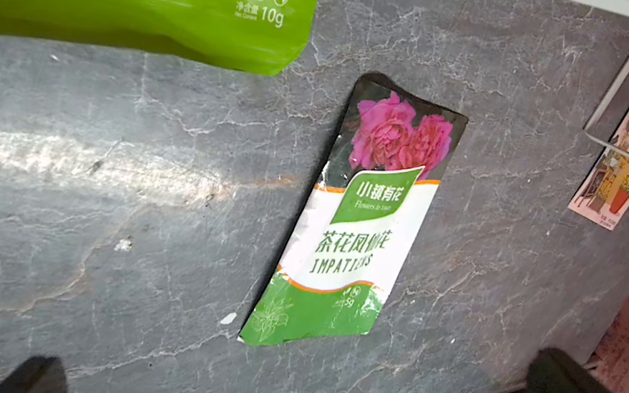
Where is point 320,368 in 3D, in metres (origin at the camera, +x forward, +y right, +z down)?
(0.340, 0.003, 0.101)

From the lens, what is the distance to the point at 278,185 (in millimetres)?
232

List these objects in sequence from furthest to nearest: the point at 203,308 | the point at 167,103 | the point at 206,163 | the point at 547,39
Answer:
the point at 547,39 > the point at 203,308 > the point at 206,163 > the point at 167,103

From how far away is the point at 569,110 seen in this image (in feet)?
1.200

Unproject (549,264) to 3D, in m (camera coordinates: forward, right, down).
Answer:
(0.496, 0.226, 0.057)

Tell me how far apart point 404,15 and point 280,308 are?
0.157 metres

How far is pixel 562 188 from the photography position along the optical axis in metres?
0.430

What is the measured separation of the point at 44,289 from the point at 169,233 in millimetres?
49

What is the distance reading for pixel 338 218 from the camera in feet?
0.849

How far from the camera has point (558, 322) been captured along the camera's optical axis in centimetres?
60.8

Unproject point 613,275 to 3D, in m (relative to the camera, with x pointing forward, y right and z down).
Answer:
(0.651, 0.375, 0.087)

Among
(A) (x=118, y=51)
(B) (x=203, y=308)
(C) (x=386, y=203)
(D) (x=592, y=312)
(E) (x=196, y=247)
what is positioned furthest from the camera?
(D) (x=592, y=312)

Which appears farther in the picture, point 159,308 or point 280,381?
point 280,381

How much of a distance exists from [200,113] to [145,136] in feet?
0.073

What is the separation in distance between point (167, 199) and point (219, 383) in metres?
0.126

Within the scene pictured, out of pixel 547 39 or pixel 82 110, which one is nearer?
pixel 82 110

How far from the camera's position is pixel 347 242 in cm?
27.6

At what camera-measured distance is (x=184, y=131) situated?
0.187m

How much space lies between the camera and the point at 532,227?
1.416ft

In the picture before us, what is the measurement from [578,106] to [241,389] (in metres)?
0.304

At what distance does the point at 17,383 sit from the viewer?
0.289 ft

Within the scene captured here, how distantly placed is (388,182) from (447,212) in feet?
0.277

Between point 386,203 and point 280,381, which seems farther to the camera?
point 280,381
